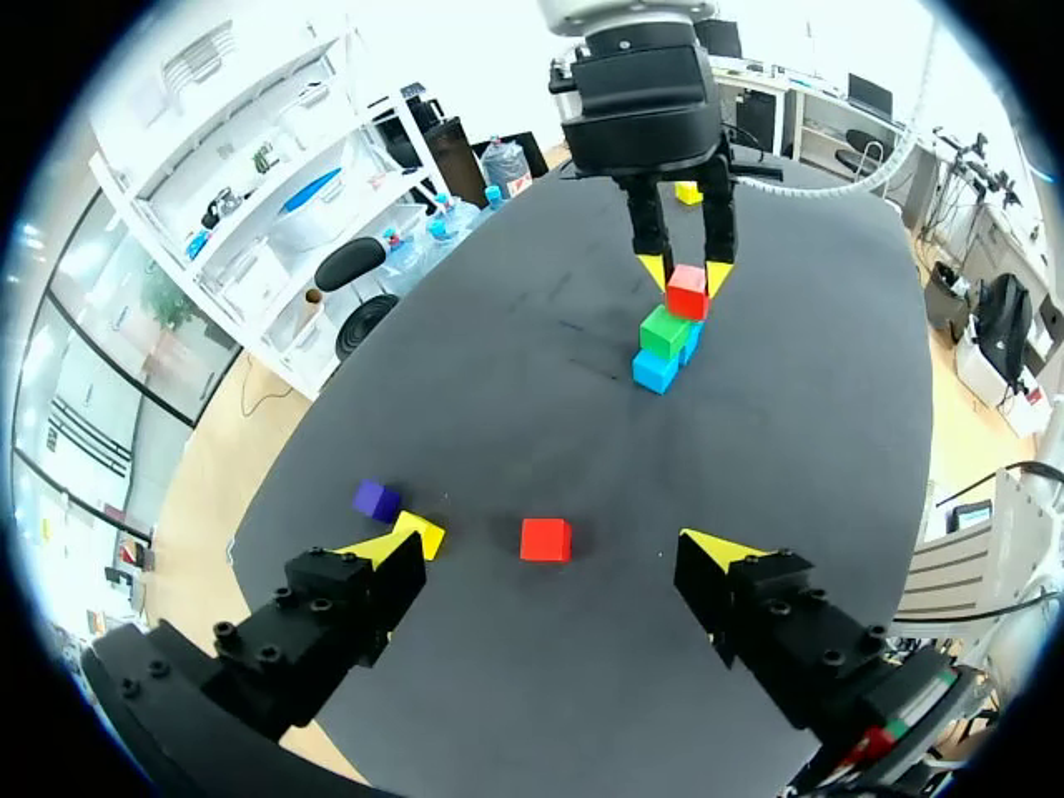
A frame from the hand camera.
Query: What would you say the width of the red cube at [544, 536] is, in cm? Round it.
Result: 3 cm
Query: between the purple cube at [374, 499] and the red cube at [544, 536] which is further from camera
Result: The purple cube
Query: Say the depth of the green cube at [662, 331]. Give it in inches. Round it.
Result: 10 in
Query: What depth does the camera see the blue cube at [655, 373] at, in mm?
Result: 277 mm
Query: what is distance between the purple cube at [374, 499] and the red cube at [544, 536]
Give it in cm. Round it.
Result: 16 cm
